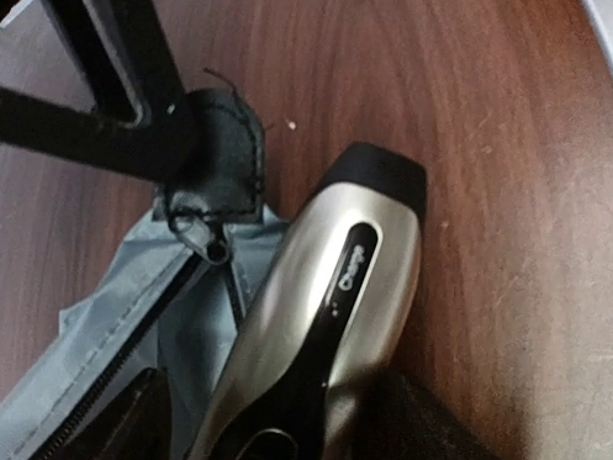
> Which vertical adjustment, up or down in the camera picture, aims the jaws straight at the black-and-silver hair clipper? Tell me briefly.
Up, in the camera frame.
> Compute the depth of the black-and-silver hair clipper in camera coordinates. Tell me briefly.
Its depth is about 3.3in.
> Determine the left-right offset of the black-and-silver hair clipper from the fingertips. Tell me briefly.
I'd say 0.4in to the right.
